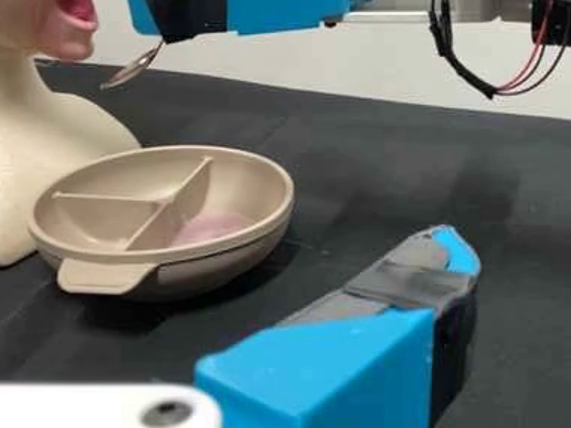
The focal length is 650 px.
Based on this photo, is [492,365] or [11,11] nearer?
[492,365]

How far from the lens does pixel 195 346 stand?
0.42 m

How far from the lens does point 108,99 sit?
79.3 centimetres

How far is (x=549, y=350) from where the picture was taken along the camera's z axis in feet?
1.27

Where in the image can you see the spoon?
(130, 69)

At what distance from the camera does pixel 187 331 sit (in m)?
0.43

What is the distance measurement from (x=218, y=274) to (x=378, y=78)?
16.61 inches

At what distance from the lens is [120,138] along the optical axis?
2.029ft

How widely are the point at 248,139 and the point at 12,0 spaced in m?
0.27

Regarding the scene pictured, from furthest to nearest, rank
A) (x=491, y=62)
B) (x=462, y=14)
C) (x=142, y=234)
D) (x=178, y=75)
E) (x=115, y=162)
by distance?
(x=178, y=75)
(x=491, y=62)
(x=115, y=162)
(x=142, y=234)
(x=462, y=14)

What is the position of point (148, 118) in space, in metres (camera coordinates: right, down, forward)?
(-0.149, -0.106, 0.740)

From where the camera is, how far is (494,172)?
1.922ft

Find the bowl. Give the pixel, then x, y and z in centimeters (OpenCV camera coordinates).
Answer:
[204, 252], at (-4.9, 2.3, 41.2)

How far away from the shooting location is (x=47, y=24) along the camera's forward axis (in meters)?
0.48

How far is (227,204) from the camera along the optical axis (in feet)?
1.77

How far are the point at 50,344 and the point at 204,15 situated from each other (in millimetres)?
223

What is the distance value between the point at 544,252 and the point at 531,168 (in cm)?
14.2

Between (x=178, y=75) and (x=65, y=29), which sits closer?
(x=65, y=29)

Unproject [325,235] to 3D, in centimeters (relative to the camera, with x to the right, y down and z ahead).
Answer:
(3.1, 1.7, 51.4)
